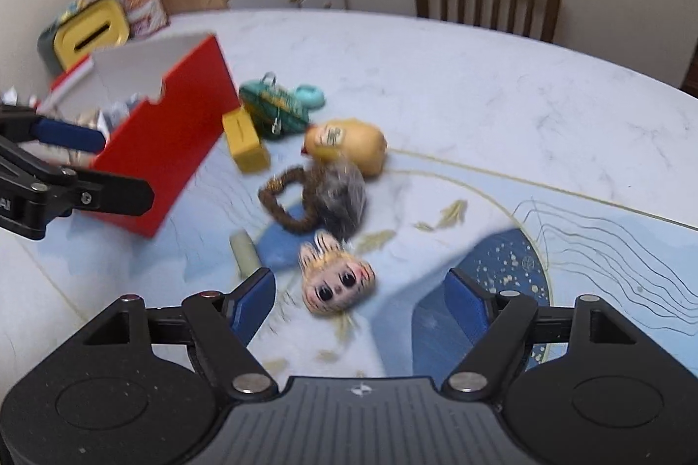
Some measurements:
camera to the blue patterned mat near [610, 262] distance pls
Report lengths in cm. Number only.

25.2

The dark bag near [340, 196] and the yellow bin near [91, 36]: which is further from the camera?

yellow bin

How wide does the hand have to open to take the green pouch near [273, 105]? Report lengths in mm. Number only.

51

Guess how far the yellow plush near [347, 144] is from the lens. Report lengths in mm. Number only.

311

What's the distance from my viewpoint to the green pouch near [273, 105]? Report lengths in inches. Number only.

14.3

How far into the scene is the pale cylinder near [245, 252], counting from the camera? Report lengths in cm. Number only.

27.6

